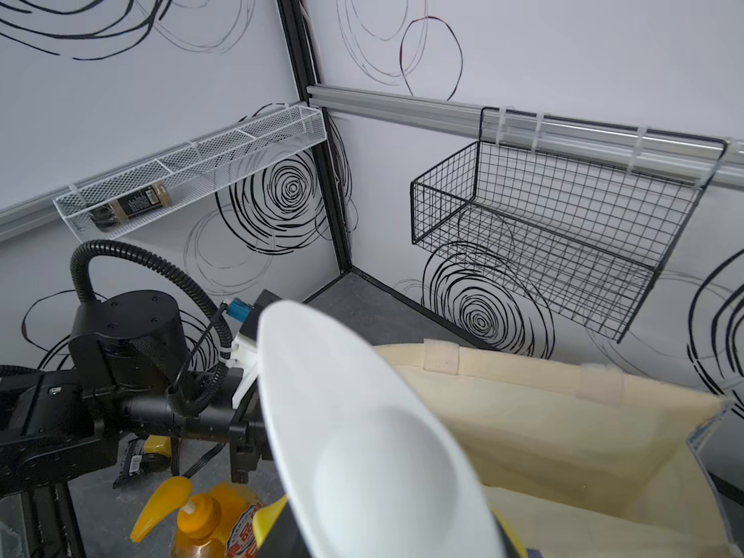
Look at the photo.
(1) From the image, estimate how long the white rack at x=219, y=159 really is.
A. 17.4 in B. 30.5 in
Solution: A
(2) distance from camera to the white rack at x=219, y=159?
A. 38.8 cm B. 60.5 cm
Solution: B
